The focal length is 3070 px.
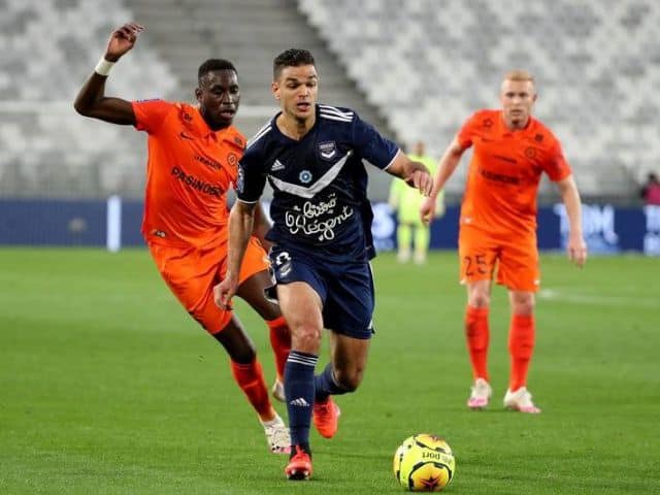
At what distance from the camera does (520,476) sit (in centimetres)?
1502

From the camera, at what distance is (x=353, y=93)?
7169 cm

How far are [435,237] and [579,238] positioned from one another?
48162 mm

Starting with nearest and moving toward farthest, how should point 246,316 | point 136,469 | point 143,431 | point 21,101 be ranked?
point 136,469 < point 143,431 < point 246,316 < point 21,101

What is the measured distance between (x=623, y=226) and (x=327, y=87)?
780 cm

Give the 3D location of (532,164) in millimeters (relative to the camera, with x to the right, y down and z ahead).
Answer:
(1434, -587, 21734)

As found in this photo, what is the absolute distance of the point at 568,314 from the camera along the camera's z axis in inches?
1479

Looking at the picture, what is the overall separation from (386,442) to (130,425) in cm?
184

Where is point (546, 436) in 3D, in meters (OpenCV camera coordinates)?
(1.29, 1.13, 18.30)

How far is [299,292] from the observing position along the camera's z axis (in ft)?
49.4

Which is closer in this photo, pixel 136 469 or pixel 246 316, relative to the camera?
pixel 136 469

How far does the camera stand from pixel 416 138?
71437mm

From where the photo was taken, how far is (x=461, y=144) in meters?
22.1

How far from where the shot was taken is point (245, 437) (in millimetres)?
17875

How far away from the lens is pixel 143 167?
6562cm

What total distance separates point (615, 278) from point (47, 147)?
741 inches

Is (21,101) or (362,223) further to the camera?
(21,101)

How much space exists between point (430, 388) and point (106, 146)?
4334 cm

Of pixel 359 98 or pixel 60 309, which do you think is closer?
pixel 60 309

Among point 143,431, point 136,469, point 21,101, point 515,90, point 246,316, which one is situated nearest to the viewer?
point 136,469

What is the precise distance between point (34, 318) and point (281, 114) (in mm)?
18800

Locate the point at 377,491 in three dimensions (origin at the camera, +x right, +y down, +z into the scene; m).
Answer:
(0.22, 1.10, 13.90)

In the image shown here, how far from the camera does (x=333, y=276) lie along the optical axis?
1559 cm
